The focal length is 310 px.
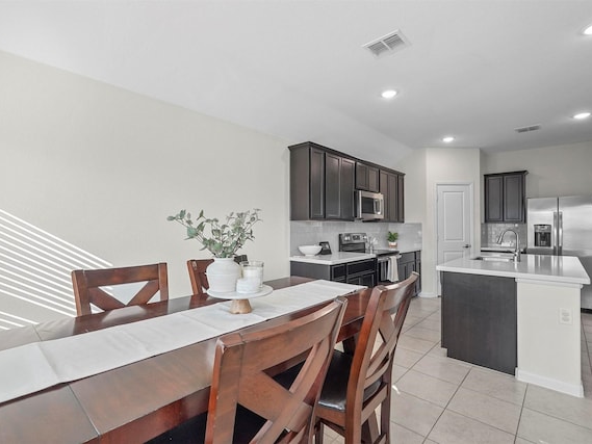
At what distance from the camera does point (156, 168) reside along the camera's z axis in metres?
2.73

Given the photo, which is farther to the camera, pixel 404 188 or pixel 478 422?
pixel 404 188

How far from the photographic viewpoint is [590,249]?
4633mm

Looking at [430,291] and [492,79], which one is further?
[430,291]

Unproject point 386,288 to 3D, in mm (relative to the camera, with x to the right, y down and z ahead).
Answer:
(329, 243, 1137)

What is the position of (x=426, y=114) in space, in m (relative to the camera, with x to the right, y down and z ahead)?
(1.65, -1.37, 3.99)

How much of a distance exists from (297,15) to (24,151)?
2.05 m

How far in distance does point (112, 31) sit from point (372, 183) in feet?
12.9

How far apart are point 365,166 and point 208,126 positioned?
265 centimetres

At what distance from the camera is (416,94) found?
3352mm

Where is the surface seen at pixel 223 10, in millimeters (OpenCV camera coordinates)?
(-473, -1368, 1996)

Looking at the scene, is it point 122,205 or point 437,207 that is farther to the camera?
point 437,207

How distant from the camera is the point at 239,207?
3432 millimetres

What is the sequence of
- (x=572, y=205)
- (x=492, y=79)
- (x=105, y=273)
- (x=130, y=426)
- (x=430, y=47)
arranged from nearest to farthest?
1. (x=130, y=426)
2. (x=105, y=273)
3. (x=430, y=47)
4. (x=492, y=79)
5. (x=572, y=205)

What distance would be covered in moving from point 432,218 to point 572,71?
300 centimetres

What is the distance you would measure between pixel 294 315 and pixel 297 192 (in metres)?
2.62

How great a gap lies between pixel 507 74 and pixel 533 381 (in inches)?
106

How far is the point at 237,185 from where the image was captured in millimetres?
3408

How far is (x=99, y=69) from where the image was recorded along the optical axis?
2.31 m

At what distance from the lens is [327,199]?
4.06 metres

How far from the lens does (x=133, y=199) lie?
8.49 feet

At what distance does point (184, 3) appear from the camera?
6.31ft

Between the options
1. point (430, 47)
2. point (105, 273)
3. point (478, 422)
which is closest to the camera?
point (105, 273)
